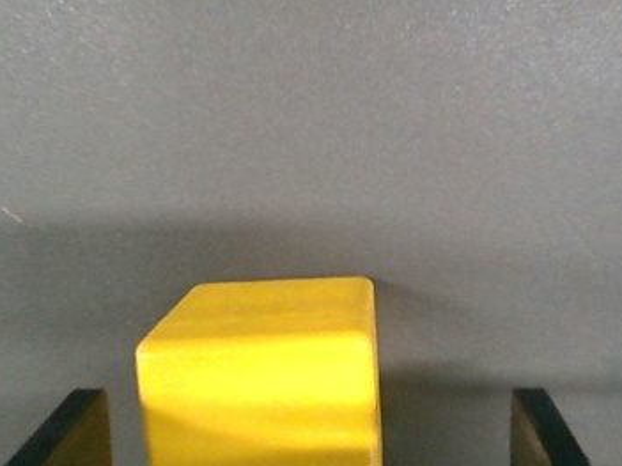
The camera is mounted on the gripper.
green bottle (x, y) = Green bottle not visible.
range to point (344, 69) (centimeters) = 17.7
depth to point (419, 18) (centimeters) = 17.4
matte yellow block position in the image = (268, 424)
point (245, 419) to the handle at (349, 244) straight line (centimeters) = Not in frame.
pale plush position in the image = No pale plush in this image.
